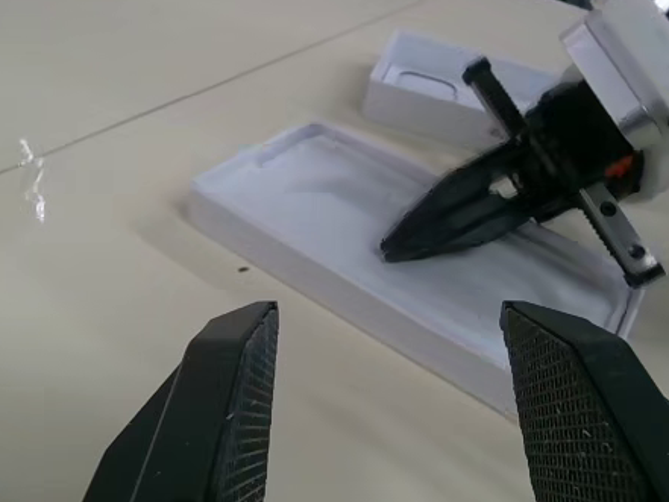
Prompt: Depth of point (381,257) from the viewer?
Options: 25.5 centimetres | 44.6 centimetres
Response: 25.5 centimetres

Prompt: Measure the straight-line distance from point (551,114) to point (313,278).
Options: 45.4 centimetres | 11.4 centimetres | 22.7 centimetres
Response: 11.4 centimetres

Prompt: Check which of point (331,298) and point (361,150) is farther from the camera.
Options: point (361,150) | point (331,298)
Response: point (361,150)

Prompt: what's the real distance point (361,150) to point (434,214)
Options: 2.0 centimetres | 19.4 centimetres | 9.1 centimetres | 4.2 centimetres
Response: 9.1 centimetres

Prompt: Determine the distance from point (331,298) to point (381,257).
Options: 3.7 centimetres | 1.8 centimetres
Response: 3.7 centimetres

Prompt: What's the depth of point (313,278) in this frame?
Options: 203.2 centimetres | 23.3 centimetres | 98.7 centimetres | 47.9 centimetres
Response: 23.3 centimetres

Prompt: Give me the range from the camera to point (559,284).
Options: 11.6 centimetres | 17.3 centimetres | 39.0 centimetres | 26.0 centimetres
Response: 26.0 centimetres

